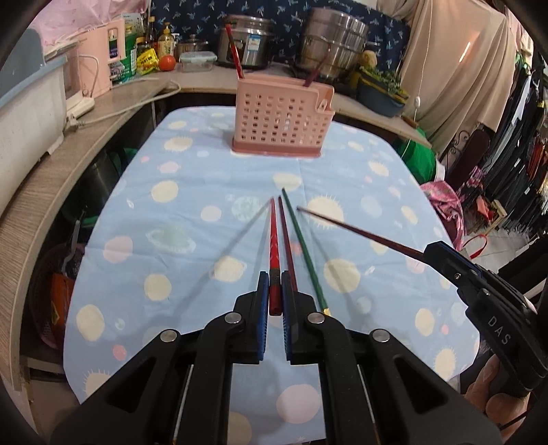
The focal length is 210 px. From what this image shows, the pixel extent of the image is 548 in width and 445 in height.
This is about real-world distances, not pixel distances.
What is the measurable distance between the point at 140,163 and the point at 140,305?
10.47 inches

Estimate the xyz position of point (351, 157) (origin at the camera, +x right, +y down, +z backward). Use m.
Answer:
(0.180, -0.152, -0.455)

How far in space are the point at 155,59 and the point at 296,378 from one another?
1105 mm

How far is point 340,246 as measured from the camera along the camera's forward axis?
0.958ft

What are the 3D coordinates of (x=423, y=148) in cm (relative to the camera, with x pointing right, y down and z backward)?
(76.2, -37.7, -83.1)

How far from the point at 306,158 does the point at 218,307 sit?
32.6cm

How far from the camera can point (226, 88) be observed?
53.3cm

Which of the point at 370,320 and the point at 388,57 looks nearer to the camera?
the point at 370,320

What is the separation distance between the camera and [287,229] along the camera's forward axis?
0.294 metres

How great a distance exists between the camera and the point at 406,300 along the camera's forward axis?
0.826 ft

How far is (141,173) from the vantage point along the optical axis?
0.310 m

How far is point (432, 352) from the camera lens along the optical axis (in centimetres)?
20.0

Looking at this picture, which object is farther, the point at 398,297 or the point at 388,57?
the point at 388,57

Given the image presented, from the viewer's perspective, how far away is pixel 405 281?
0.270m

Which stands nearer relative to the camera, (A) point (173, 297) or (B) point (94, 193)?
(A) point (173, 297)

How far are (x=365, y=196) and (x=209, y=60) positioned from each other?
2.456ft

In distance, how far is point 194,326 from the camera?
0.633 feet
